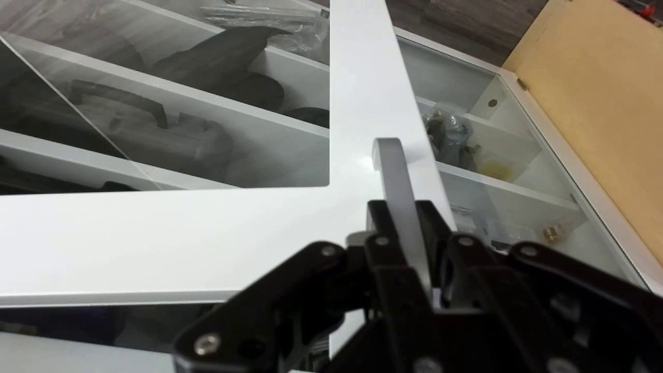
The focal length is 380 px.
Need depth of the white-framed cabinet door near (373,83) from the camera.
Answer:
I'd estimate 284 millimeters.
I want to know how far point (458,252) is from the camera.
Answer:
About 122 millimeters.
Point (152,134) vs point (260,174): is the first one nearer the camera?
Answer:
Yep
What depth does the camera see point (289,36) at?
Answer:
I'd estimate 918 millimeters.
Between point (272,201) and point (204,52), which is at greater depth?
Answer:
It's point (204,52).
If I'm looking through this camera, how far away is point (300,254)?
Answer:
It's 118 millimeters away.
